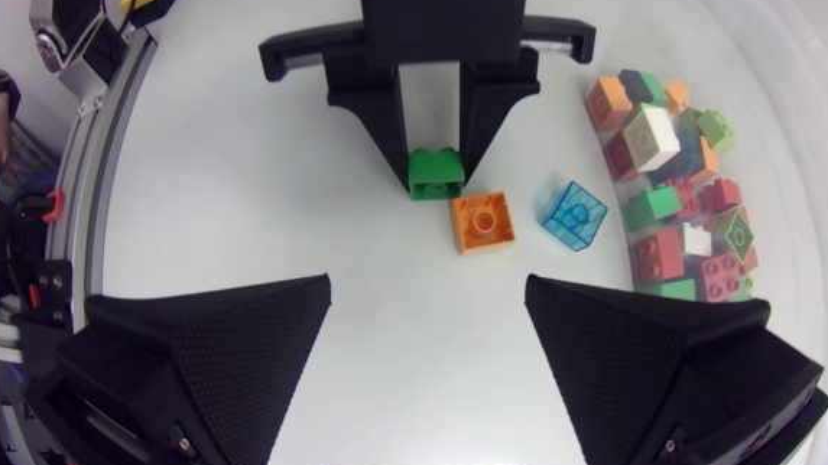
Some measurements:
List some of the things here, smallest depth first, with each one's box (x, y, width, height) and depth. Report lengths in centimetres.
- white toy block: [678, 222, 34, 35]; 13.6 cm
- red toy block: [665, 179, 36, 42]; 13.9 cm
- orange toy block: [665, 79, 24, 38]; 14.0 cm
- white toy block: [623, 104, 58, 68]; 16.9 cm
- red toy block: [634, 228, 51, 55]; 17.1 cm
- translucent blue block: [540, 182, 67, 69]; 19.4 cm
- orange toy block: [451, 192, 63, 62]; 19.6 cm
- red toy block: [604, 130, 33, 52]; 21.2 cm
- orange toy block: [585, 77, 48, 54]; 21.4 cm

